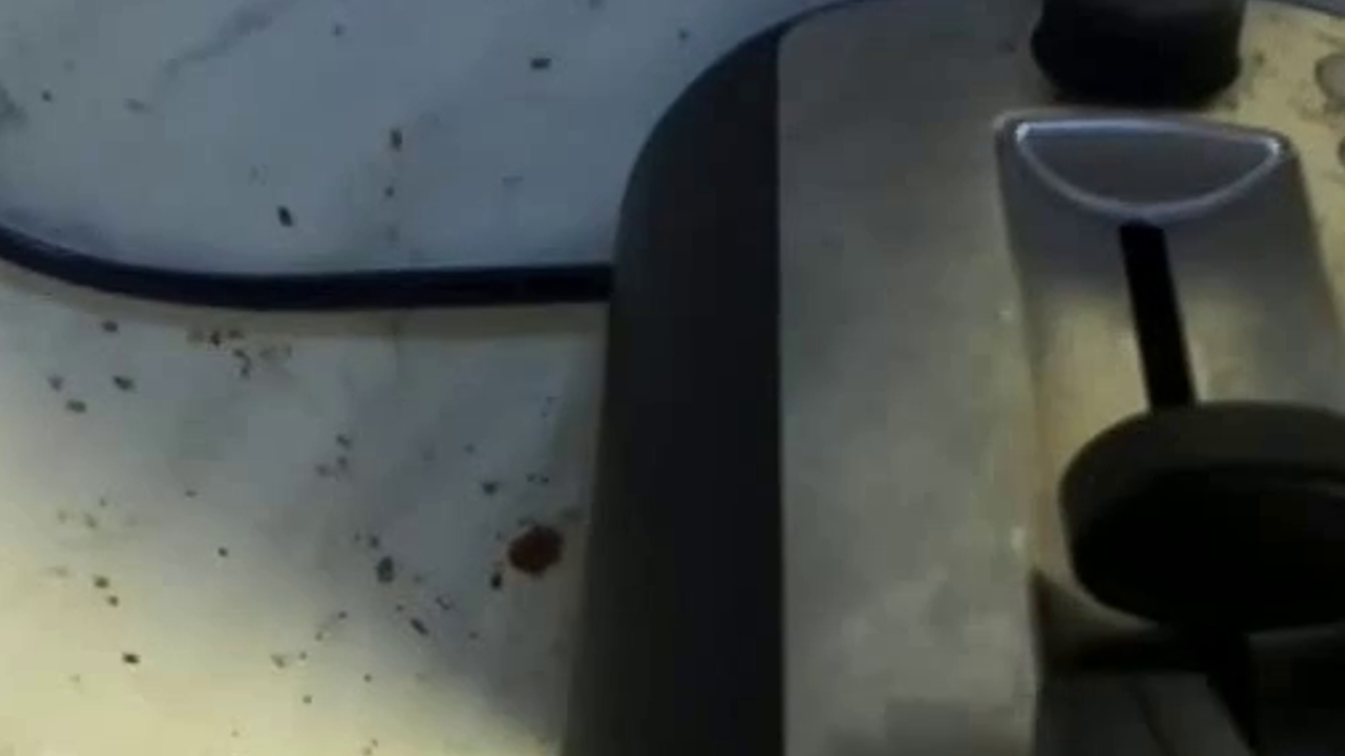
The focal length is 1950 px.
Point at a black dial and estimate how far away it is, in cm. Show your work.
Pixel: (1141, 19)
Endpoints: (1037, 21), (1242, 21)
Apparent size = 1242 - 1037 = 205 px
Real size: about 2.8 cm
Depth = focal length * real size / apparent size = 1950 * 2.8 / 205 = 26.6 cm
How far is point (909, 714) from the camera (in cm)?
19.2
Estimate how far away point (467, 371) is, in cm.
36.6
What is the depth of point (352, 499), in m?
0.39
